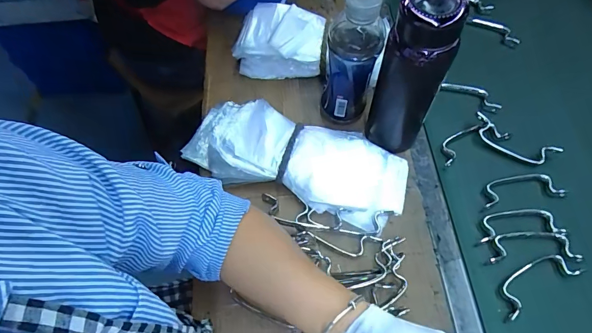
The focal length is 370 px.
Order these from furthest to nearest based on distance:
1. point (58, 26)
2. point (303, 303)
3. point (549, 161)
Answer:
point (58, 26) → point (549, 161) → point (303, 303)

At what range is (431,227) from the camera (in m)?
0.50

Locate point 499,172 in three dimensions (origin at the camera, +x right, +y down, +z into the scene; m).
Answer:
(0.300, 0.009, 0.542)

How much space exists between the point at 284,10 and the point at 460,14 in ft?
1.04

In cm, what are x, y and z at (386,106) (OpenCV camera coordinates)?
(12.6, -8.3, 51.0)

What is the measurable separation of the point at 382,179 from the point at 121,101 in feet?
3.99

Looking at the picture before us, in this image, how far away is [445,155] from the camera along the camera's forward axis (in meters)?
0.55

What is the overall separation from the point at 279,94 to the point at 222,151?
0.568 feet

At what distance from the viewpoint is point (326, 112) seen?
1.897ft

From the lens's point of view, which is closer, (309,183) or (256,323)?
(256,323)

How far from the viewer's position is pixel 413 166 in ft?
1.82

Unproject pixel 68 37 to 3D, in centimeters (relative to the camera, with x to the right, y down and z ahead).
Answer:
(-75.0, -42.4, 122.0)

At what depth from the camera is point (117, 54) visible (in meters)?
0.84

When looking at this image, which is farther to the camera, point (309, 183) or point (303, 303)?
point (309, 183)

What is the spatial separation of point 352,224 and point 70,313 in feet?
1.18

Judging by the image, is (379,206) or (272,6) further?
(272,6)

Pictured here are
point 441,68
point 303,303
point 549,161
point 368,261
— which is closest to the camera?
point 303,303

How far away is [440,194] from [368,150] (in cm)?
12.2

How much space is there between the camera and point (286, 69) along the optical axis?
60.7 cm

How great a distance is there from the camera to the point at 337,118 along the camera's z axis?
571mm

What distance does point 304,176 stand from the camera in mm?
513

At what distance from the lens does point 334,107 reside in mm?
551

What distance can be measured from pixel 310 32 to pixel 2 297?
515 millimetres
